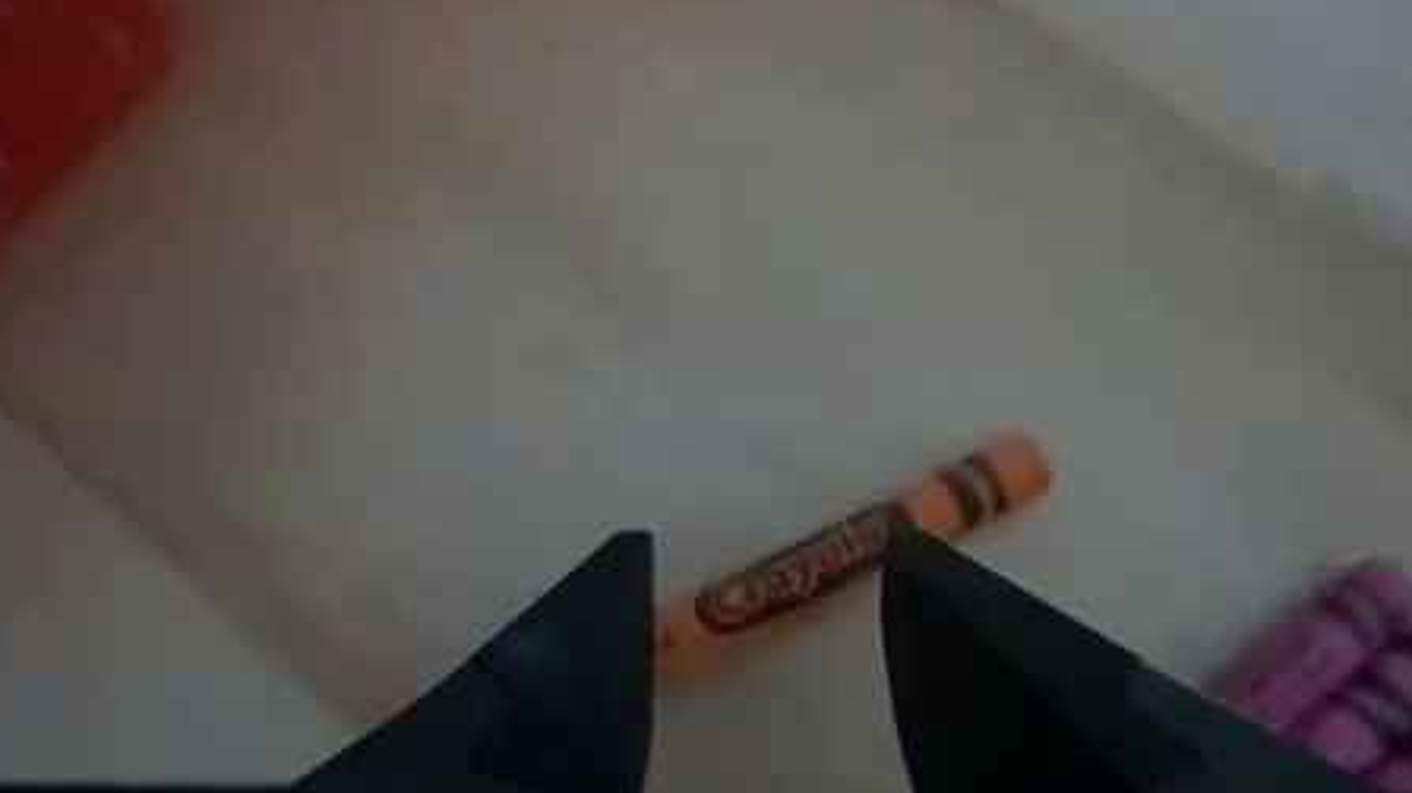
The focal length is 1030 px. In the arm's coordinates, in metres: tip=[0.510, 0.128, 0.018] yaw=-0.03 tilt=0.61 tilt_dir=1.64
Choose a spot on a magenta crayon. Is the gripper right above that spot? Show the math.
Magenta crayon: pixel (1318, 646)
Where the gripper would land: (774, 575)
Error right in the picture ≈ 0.067 m
Error up in the picture ≈ -0.009 m
Picture right, in the arm's axes = (cos(yaw), sin(yaw)) = (cos(-0.03), sin(-0.03)) = (1.000, -0.030)
Picture up, in the arm's axes = (-sin(yaw), cos(yaw)) = (0.030, 1.000)
Move = error right × picture right + error up × picture up = 0.067 × (1.000, -0.030) + (-0.009) × (0.030, 1.000) = (0.067, -0.011) m
Goal = tip + move = (0.510, 0.128) + (0.067, -0.011) = (0.577, 0.117) m
Distance to move = √(0.067² + (-0.011)²) = 0.068 m
Lined up (within 0.02 m)? 0.068 ≥ 0.02, so no
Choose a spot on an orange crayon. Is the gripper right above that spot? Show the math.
Orange crayon: pixel (721, 620)
Where the gripper would land: (774, 575)
Error right in the picture ≈ -0.007 m
Error up in the picture ≈ -0.006 m
Picture right, in the arm's axes = (cos(yaw), sin(yaw)) = (cos(-0.03), sin(-0.03)) = (1.000, -0.030)
Picture up, in the arm's axes = (-sin(yaw), cos(yaw)) = (0.030, 1.000)
Move = error right × picture right + error up × picture up = -0.007 × (1.000, -0.030) + (-0.006) × (0.030, 1.000) = (-0.007, -0.006) m
Goal = tip + move = (0.510, 0.128) + (-0.007, -0.006) = (0.503, 0.122) m
Distance to move = √((-0.007)² + (-0.006)²) = 0.009 m
Lined up (within 0.02 m)? 0.009 < 0.02, so yes
